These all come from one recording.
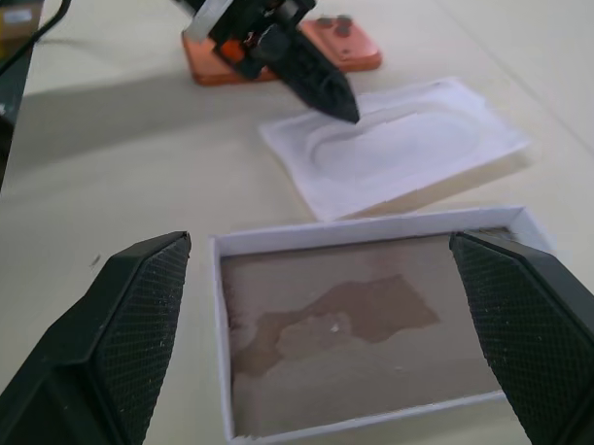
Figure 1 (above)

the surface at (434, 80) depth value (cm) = 34
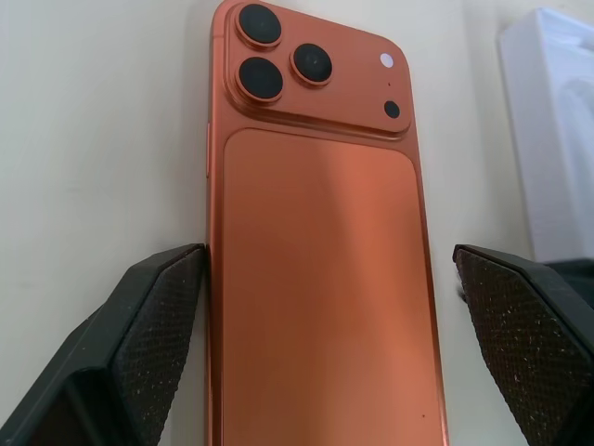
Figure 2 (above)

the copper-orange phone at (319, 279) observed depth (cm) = 10
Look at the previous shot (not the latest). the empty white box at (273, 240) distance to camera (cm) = 21
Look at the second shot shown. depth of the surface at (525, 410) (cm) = 7
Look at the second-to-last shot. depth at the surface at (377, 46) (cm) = 37
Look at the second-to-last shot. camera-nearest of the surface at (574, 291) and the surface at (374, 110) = surface at (574, 291)
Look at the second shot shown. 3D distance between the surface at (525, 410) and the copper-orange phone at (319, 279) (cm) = 5
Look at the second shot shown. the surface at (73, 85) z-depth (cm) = 10
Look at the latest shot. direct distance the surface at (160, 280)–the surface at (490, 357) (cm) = 8
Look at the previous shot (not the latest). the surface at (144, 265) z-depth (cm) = 7
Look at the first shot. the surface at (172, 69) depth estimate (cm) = 31
